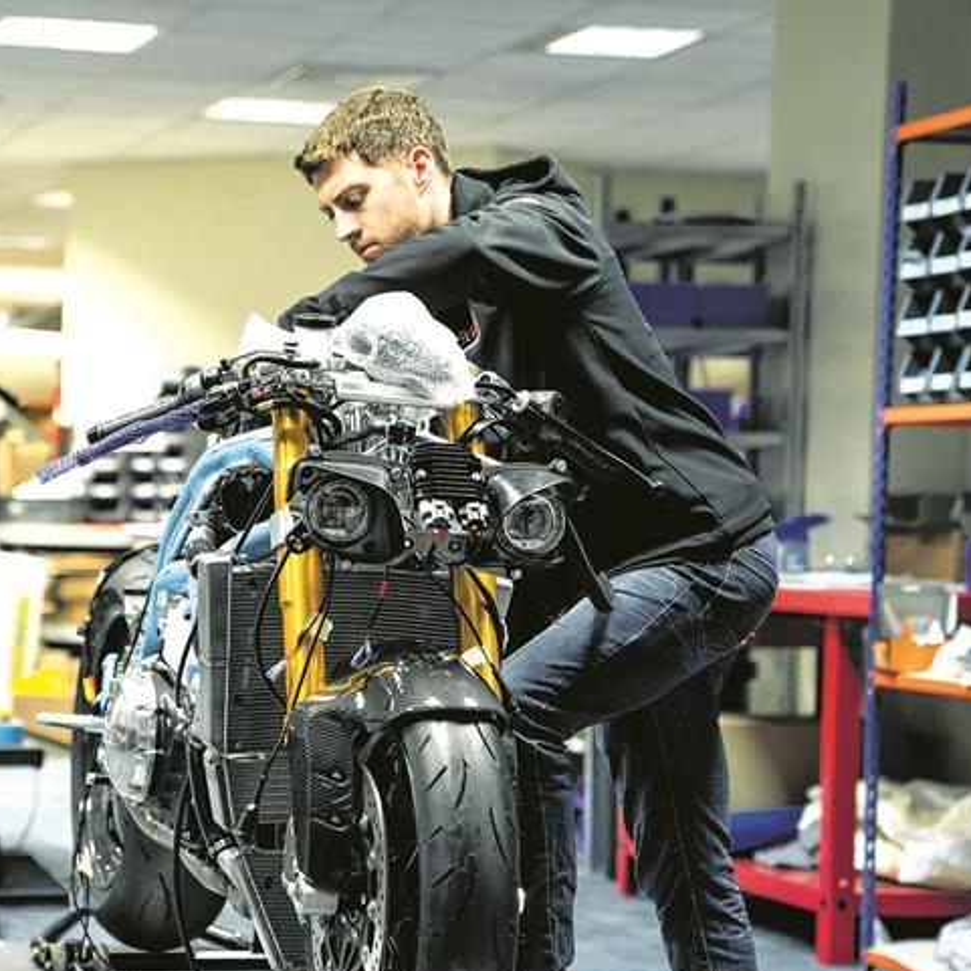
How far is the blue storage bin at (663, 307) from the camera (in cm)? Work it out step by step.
Edges: (637, 304), (704, 304)
Physical size ≈ 22.2 cm
Size in pixels = 704 - 637 = 67 px
Focal length ≈ 2280 px
Distance from the camera = focal length × physical size / size in pixels = 2280 × 22.2 / 67 = 755.5 cm
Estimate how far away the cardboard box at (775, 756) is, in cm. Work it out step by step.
Edges: (725, 759), (818, 759)
Physical size ≈ 25.3 cm
Size in pixels = 818 - 725 = 93 px
Distance from the camera = focal length × physical size / size in pixels = 2280 × 25.3 / 93 = 620.3 cm
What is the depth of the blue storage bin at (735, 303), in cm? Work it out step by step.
Edges: (701, 312), (771, 312)
Physical size ≈ 24.1 cm
Size in pixels = 771 - 701 = 70 px
Distance from the camera = focal length × physical size / size in pixels = 2280 × 24.1 / 70 = 785.0 cm
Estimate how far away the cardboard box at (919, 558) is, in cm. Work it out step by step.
Edges: (884, 555), (963, 555)
Physical size ≈ 22.1 cm
Size in pixels = 963 - 884 = 79 px
Distance from the camera = focal length × physical size / size in pixels = 2280 × 22.1 / 79 = 637.8 cm
